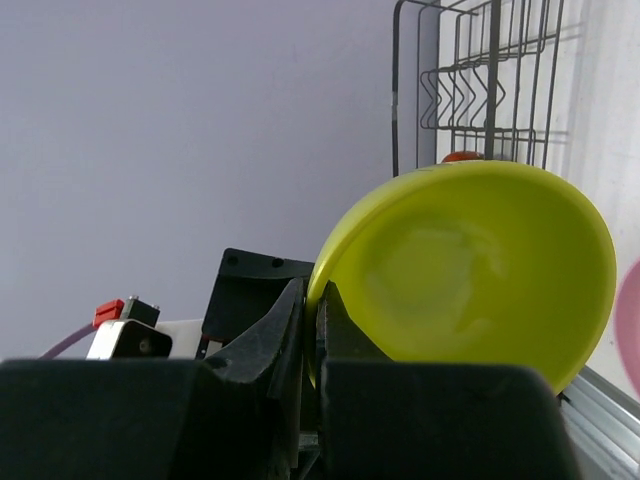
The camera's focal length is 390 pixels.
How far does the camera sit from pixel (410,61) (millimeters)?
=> 708 millimeters.
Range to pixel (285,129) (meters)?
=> 0.706 meters.
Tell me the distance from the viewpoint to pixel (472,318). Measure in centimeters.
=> 18.1 centimeters.
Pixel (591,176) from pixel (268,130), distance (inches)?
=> 19.6 inches.
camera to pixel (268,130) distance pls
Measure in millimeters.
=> 700 millimeters.
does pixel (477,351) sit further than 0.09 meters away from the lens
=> Yes.
